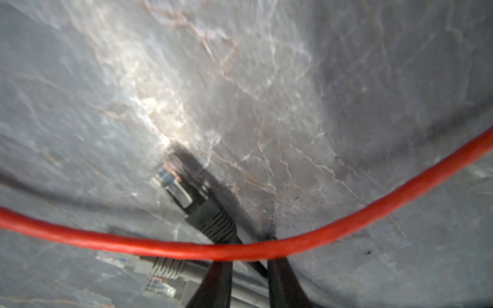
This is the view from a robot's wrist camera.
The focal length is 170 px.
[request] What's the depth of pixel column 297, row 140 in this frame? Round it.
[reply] Approximately 7 cm
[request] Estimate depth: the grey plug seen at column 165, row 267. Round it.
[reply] Approximately 9 cm
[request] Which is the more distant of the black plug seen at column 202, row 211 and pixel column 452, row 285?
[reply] Pixel column 452, row 285
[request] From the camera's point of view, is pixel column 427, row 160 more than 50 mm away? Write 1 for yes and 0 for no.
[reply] 1
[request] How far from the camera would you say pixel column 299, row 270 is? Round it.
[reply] Approximately 11 cm
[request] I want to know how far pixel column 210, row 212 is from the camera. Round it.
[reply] Approximately 7 cm
